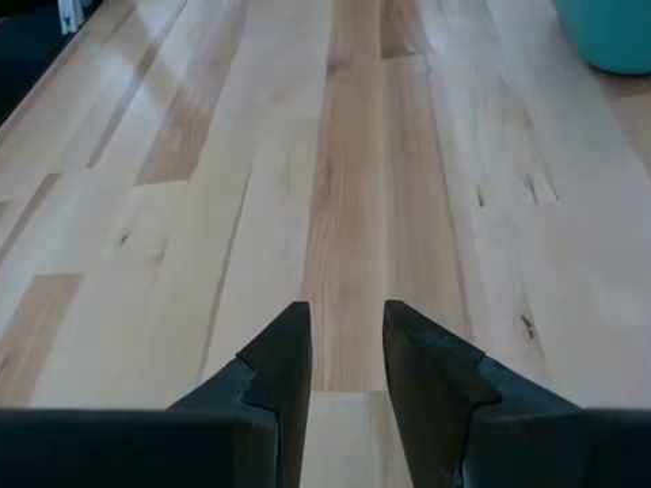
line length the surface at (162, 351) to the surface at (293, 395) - 16.4 cm
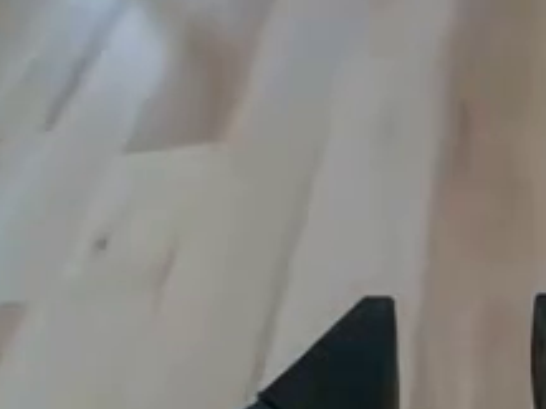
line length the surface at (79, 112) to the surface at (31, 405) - 16.3 cm
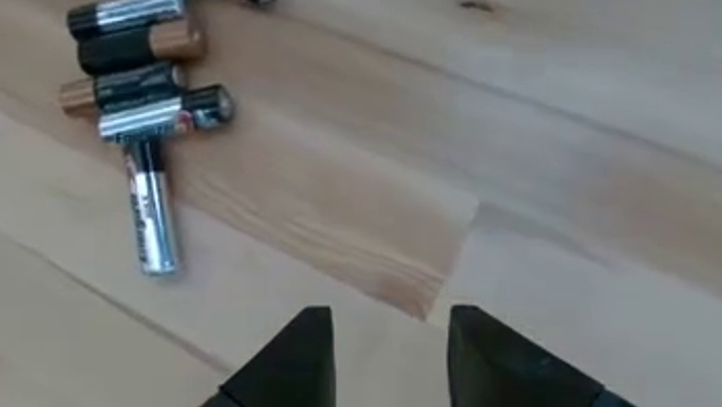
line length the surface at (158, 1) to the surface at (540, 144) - 14.5 cm
